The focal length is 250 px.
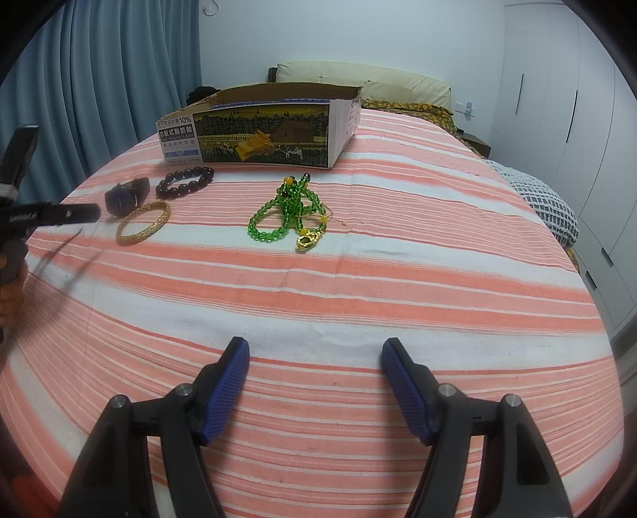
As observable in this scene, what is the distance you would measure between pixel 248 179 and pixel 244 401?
0.233 meters

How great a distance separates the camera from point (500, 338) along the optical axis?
0.120m

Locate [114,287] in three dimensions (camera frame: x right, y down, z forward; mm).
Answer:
(-160, 10, 148)

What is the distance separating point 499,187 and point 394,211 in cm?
22.9

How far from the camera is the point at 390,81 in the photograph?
161.8 cm

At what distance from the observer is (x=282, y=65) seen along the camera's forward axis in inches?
64.73

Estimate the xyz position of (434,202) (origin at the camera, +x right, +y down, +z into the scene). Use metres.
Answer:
(0.126, -0.076, 0.226)

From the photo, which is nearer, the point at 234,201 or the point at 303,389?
the point at 303,389

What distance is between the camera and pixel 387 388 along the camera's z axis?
107 mm

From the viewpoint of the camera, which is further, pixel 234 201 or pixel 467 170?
pixel 467 170

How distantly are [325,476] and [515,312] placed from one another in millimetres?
162

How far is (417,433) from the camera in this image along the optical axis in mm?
65

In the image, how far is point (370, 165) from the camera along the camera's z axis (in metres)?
0.281

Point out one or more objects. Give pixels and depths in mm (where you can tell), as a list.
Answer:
- knitted blanket [546,199]
- green bead necklace [288,212]
- pink-and-white striped bedspread [398,279]: 155 mm
- dark bead bracelet [184,181]
- gold bangle [143,222]
- open cardboard box [262,132]: 252 mm

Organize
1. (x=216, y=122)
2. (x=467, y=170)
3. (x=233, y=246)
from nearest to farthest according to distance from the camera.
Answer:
(x=233, y=246) → (x=216, y=122) → (x=467, y=170)

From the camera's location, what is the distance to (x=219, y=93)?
1.221ft

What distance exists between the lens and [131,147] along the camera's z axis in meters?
1.182

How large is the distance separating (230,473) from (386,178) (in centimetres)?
29.4
